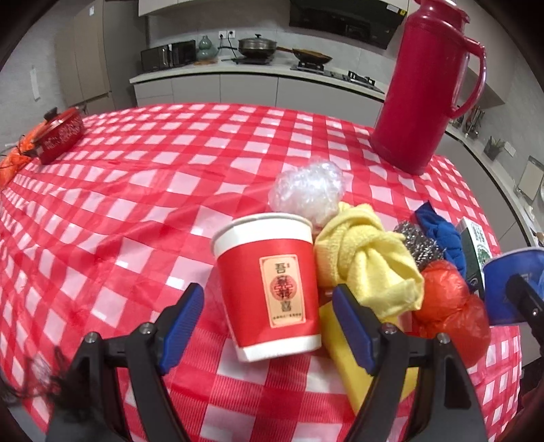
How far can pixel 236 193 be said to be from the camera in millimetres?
218

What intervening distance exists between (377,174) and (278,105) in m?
1.370

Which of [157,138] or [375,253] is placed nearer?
[375,253]

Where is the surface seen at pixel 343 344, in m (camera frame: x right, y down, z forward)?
(0.053, 0.077, 0.118)

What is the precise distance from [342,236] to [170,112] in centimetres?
47.8

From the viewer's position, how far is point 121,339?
6.7 centimetres

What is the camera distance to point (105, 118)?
0.417m

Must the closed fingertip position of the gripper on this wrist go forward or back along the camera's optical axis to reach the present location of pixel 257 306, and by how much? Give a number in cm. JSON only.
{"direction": "back", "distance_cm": 2.5}

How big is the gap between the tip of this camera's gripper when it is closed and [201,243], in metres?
0.085

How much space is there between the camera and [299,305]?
10.7 centimetres

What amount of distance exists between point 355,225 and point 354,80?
1.699 metres

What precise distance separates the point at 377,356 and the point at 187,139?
1.185 feet

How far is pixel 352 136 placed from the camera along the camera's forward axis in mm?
356

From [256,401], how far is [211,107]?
0.515m

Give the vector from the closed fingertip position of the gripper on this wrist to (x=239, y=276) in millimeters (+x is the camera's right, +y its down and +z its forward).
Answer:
(-14, -9, -16)

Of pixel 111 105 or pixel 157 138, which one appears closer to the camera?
pixel 157 138

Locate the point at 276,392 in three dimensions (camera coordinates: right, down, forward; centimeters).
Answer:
(0.8, 11.4, 11.4)

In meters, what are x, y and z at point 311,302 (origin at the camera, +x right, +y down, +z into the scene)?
(0.026, 0.040, 0.111)

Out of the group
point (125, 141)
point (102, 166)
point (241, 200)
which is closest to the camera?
point (241, 200)

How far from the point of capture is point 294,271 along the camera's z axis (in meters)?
0.113

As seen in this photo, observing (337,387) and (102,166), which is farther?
(102,166)

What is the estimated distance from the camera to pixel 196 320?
10.4cm

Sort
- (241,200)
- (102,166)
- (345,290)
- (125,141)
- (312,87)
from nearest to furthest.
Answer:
(345,290)
(241,200)
(102,166)
(125,141)
(312,87)

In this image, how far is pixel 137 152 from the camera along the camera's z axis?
283 mm

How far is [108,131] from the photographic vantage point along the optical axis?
352mm

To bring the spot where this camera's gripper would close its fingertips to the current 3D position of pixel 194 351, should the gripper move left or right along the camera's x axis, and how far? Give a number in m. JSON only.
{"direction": "left", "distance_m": 0.052}

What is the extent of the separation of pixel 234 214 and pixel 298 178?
7.7 cm
